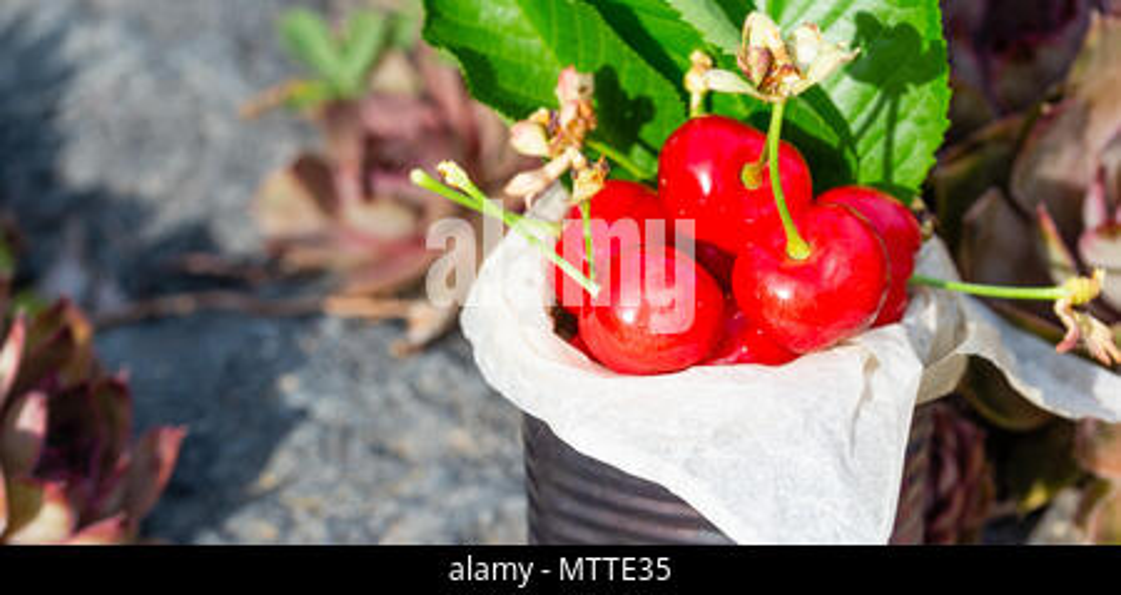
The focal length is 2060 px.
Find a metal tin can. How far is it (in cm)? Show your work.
Location: (648, 506)
Edge pixels: (529, 501), (922, 491)
Span in pixels = √((922 - 529)² + (501 - 491)²) = 393 px
Real span ≈ 6.3 cm
Depth = focal length × real span / span in pixels = 2060 × 6.3 / 393 = 33.0 cm
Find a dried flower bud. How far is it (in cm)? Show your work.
Location: (785, 58)
Edge pixels: (738, 56), (850, 60)
Span in pixels = √((850 - 738)² + (60 - 56)²) = 112 px
Real span ≈ 1.6 cm
Depth = focal length × real span / span in pixels = 2060 × 1.6 / 112 = 29.4 cm
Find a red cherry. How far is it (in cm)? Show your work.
Location: (723, 185)
Edge pixels: (658, 160), (808, 207)
Span in pixels = √((808 - 658)² + (207 - 160)²) = 157 px
Real span ≈ 2.4 cm
Depth = focal length × real span / span in pixels = 2060 × 2.4 / 157 = 31.5 cm
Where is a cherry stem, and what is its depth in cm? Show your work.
Location: (506, 220)
Edge pixels: (414, 170), (599, 287)
Span in pixels = √((599 - 414)² + (287 - 170)²) = 219 px
Real span ≈ 3.4 cm
Depth = focal length × real span / span in pixels = 2060 × 3.4 / 219 = 32.0 cm
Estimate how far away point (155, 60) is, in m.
0.60
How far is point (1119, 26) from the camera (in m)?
0.38
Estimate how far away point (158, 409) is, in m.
0.46
